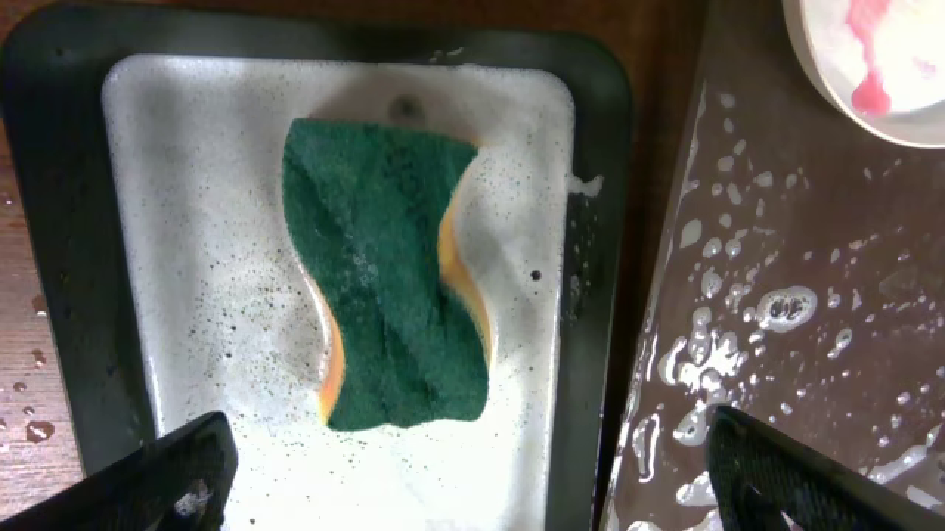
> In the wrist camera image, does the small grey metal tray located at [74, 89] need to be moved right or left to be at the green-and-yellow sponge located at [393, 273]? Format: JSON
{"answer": "right"}
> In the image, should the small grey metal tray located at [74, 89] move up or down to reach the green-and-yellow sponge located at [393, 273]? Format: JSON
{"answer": "down"}
